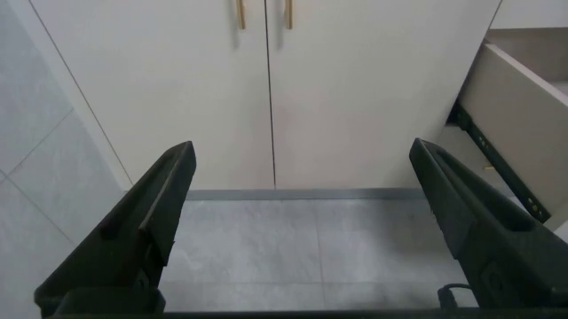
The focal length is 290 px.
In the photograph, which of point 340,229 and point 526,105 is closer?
point 526,105

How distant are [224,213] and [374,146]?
1.650ft

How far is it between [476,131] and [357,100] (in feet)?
0.849

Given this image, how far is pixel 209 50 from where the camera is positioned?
566mm

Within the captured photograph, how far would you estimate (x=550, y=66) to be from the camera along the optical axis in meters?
0.717

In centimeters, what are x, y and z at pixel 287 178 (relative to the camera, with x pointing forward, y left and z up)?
(82.4, -1.6, -4.6)

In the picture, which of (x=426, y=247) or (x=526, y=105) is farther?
(x=426, y=247)

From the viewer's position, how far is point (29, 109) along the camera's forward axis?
0.539 metres

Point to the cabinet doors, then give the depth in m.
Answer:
(266, 89), 0.627 m

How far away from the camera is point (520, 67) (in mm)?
504

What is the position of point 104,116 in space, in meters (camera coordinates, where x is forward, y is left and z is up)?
(0.666, 0.409, 0.105)

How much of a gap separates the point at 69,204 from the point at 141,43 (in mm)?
389

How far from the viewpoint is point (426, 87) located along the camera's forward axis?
0.629m

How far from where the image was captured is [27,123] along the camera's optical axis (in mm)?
535

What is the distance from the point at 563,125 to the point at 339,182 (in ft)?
1.636

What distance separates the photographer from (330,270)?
79.5cm

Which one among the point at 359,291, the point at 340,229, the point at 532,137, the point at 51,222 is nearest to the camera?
the point at 532,137

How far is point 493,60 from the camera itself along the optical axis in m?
0.562
